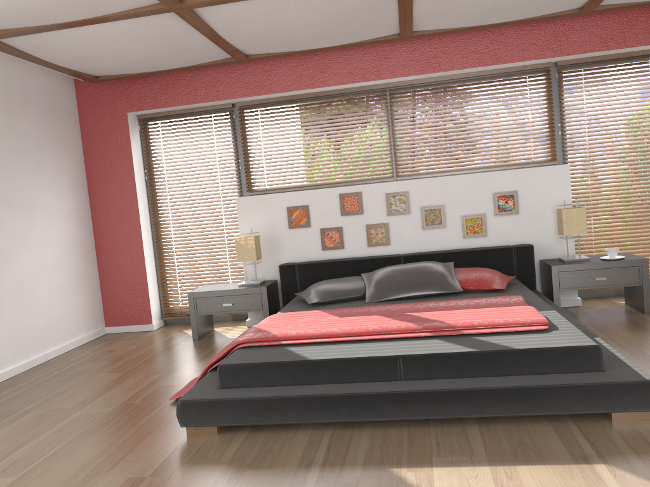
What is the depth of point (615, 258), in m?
4.404
